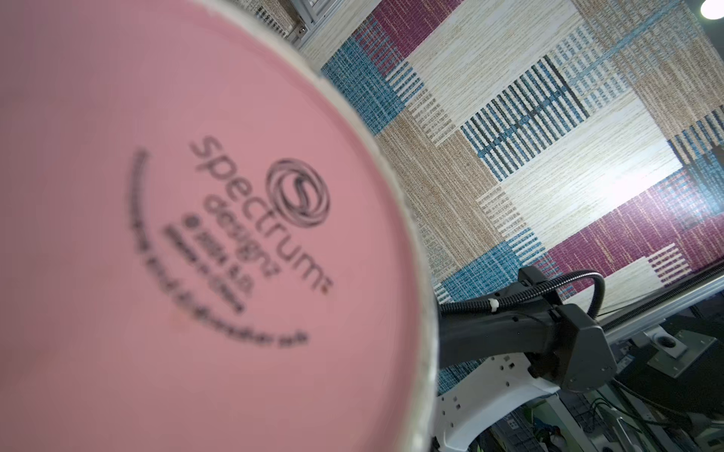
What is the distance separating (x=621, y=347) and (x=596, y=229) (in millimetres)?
349

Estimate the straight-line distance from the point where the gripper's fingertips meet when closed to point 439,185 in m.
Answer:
0.608

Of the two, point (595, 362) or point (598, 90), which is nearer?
point (595, 362)

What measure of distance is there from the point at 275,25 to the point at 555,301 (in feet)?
2.331

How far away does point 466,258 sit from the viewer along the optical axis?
66.4 centimetres

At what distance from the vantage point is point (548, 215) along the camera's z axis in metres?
0.608

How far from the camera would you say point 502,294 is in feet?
1.010

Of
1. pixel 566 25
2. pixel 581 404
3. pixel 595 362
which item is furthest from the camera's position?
pixel 581 404

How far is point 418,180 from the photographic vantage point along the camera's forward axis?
2.129ft

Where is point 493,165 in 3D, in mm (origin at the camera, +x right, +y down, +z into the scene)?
(351, -118, 609)

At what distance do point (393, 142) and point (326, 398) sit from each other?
630mm

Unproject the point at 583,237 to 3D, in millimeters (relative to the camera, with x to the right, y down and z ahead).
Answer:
(567, 43, 604)

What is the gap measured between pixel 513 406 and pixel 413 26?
70.6cm

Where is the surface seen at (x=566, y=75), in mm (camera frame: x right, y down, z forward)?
(474, -287, 546)

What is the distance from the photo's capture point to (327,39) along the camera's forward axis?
25.00 inches

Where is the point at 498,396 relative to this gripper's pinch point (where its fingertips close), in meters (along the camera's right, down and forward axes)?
(0.203, 0.172, 0.243)

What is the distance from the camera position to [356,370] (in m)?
0.081

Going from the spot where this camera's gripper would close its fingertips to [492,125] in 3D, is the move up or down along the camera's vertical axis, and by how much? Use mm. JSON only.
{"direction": "up", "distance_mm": 253}

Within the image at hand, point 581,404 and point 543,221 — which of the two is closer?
point 543,221

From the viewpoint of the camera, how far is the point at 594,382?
0.287 metres

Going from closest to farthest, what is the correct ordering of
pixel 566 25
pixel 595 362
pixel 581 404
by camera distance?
pixel 595 362 → pixel 566 25 → pixel 581 404

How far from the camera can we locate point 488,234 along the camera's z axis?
2.103ft

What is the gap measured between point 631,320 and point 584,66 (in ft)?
1.843

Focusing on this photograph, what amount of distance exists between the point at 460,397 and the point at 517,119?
21.72 inches

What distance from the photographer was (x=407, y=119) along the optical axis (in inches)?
24.81

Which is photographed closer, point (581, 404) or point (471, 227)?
point (471, 227)
